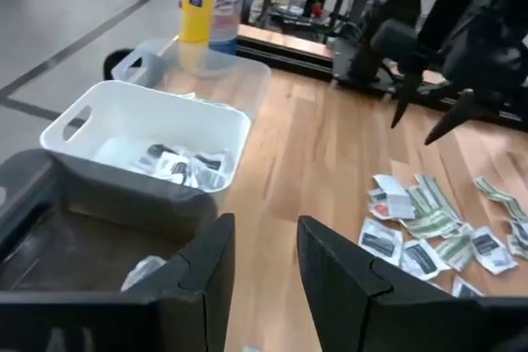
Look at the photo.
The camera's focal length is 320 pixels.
fingertip-to-white bin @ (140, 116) lateral offset (meters; use signs: + is right) = -0.146
fingers to the white bin forward along the tool axis (meters) = 0.317
